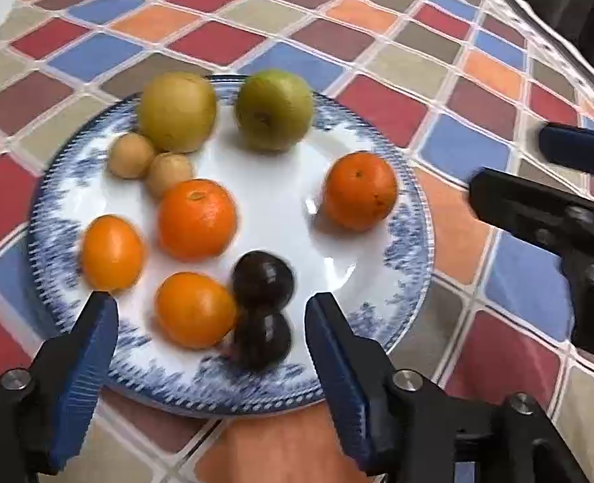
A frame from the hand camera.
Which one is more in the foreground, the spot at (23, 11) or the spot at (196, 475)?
the spot at (196, 475)
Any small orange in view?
yes
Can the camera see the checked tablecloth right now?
yes
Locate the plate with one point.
(407, 270)
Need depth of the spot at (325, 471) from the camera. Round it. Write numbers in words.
sixteen centimetres
